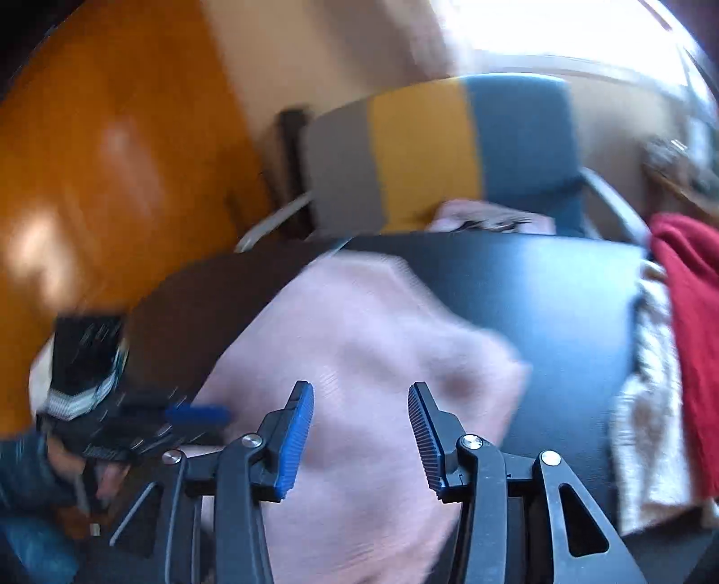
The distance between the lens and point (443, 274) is 37 cm.
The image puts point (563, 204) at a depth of 81 cm.
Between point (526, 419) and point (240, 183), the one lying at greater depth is point (240, 183).
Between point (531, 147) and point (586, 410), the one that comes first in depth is point (586, 410).
